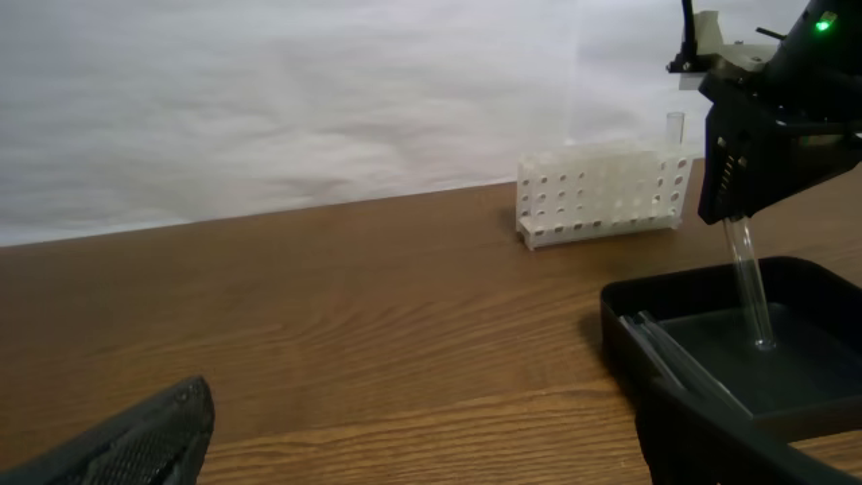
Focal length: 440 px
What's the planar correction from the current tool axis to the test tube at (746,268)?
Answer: 23.8 cm to the right; 8.7 cm down
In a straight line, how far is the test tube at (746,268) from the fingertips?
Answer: 33.5 cm
